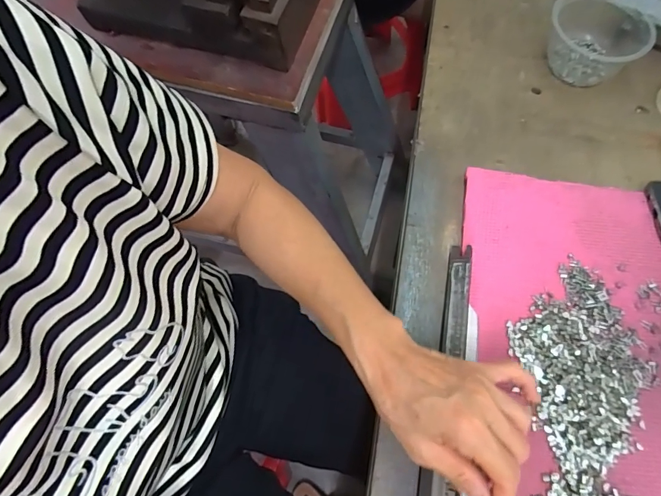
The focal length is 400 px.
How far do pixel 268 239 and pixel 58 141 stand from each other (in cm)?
16.5

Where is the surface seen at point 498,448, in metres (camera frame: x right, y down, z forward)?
(0.111, 0.130, 0.252)

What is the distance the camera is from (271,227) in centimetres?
34.6

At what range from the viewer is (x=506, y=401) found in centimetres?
28.1

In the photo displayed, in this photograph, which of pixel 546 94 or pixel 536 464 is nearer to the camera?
pixel 536 464

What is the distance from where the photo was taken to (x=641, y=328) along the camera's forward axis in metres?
0.336

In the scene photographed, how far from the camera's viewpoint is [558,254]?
1.212 feet

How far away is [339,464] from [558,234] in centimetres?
41.8

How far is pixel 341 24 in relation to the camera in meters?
0.699

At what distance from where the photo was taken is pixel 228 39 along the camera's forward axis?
1.722 ft

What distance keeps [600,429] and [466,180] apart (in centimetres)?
25.3

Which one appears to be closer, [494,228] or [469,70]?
[494,228]

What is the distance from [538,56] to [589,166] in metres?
0.164

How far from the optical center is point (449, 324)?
352 millimetres

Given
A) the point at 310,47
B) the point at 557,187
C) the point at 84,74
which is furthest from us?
the point at 310,47

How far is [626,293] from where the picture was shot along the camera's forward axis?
35.0cm

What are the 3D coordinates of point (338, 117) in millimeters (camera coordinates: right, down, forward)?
(34, -394, 1187)

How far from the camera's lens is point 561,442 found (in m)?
0.312

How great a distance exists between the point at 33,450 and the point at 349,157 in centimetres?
105.6

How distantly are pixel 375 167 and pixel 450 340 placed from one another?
2.900 ft

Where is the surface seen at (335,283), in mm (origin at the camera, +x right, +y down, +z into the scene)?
(7, 29, 335)

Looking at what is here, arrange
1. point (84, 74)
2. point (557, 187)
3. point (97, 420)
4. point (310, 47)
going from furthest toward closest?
point (310, 47), point (557, 187), point (97, 420), point (84, 74)

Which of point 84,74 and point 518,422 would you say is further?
point 518,422
